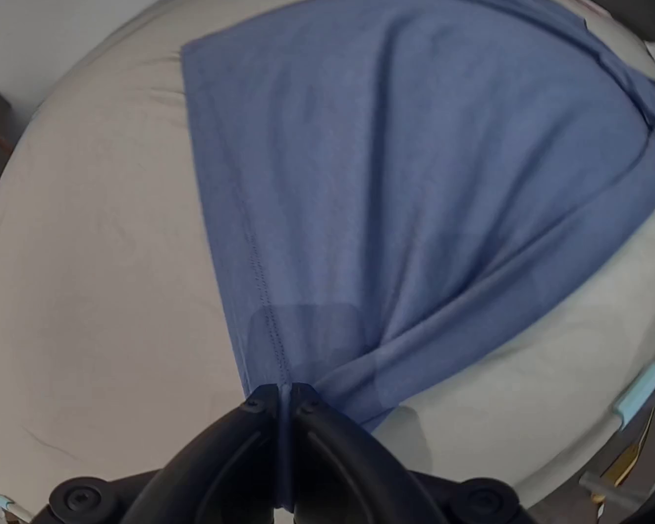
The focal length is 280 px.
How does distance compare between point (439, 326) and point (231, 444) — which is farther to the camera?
point (439, 326)

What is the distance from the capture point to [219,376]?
5.18 inches

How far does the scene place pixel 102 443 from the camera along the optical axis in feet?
0.39

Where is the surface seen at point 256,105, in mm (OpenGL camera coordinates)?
(-55, 132, -205)

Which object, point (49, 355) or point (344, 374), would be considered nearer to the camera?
point (344, 374)

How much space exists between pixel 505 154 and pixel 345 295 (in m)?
0.14

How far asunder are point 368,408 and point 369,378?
0.02m

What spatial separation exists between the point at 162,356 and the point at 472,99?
0.919ft

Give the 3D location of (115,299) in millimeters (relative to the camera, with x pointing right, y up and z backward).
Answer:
(-151, -27, -159)

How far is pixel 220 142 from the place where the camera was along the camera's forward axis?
0.639ft

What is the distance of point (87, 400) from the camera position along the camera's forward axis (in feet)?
0.44

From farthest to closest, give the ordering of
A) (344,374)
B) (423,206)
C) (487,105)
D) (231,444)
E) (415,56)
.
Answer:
(415,56) → (487,105) → (423,206) → (344,374) → (231,444)

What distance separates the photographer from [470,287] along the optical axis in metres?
0.13

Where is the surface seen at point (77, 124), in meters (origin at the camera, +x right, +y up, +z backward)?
(-0.413, 0.242, -0.303)

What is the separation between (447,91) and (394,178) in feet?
0.34

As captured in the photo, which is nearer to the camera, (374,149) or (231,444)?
(231,444)

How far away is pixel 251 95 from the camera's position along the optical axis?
0.697 feet

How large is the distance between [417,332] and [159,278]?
0.515 ft

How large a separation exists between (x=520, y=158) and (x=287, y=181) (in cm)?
15.7

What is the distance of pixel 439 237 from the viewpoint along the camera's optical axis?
13.9cm

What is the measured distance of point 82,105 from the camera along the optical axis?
0.34 meters

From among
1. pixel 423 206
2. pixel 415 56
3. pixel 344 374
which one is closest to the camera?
pixel 344 374

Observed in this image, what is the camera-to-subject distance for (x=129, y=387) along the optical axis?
13.4cm
